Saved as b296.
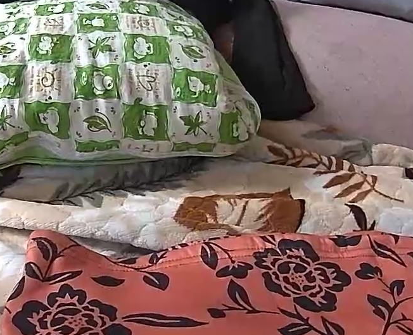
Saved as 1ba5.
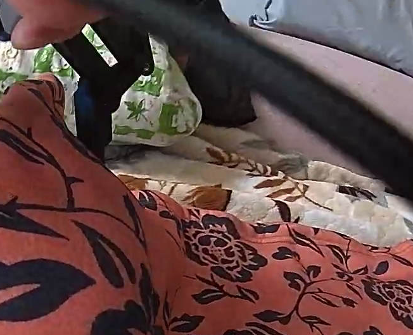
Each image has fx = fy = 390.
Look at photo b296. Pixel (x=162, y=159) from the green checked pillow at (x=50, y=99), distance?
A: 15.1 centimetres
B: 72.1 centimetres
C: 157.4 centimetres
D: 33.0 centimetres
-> A
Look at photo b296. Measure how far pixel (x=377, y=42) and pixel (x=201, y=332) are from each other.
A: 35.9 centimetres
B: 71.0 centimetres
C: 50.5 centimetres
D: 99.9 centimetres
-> C
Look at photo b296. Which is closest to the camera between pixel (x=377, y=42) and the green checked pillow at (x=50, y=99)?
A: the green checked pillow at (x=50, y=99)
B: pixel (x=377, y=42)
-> A
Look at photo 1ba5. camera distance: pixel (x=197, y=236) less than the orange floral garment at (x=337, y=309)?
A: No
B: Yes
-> A
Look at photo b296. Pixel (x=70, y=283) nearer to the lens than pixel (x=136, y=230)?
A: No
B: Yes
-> B
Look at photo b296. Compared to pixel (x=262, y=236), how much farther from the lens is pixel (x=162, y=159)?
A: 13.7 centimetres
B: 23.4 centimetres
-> A
